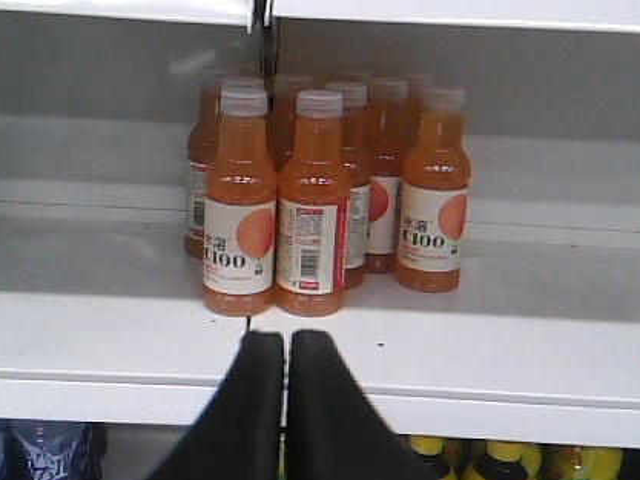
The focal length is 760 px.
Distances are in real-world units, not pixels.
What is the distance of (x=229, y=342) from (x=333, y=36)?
1.243ft

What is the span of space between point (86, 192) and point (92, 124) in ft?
0.262

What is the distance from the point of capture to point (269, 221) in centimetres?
65.3

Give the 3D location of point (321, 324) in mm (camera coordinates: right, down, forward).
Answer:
(1, 74, 668)

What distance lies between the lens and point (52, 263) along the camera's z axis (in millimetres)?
755

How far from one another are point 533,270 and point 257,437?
30.28 inches

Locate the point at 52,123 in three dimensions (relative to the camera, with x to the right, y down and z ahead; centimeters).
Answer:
(-30.2, -13.2, 84.4)

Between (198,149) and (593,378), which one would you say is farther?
(198,149)

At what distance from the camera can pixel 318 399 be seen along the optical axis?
0.094m

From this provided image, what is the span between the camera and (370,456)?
0.083m

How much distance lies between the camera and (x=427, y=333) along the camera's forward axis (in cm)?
66.9

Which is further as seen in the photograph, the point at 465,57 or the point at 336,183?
the point at 465,57

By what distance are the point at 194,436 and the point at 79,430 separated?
0.749m

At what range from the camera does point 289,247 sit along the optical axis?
66.3cm

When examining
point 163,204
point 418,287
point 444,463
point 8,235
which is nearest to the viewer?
point 444,463

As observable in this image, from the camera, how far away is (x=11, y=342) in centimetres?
60.4

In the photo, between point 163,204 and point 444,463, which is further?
point 163,204

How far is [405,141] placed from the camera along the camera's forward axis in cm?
74.9

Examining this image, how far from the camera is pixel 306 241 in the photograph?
65.6 centimetres

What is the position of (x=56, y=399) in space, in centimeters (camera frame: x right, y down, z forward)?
(-19.6, 11.8, 56.6)

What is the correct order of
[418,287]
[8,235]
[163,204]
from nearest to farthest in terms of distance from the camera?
[418,287] → [8,235] → [163,204]

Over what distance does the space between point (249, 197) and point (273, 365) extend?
21.18 inches
